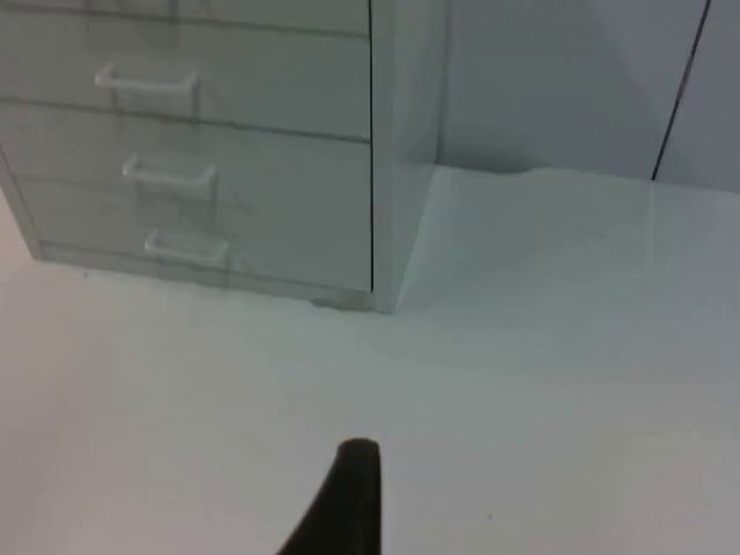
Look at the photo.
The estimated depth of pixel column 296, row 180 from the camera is five hundred thirty-eight millimetres.
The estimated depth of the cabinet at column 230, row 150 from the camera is five hundred thirty-two millimetres.
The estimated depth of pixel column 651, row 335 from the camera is five hundred ninety-seven millimetres.
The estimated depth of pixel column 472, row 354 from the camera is five hundred eighty-two millimetres.
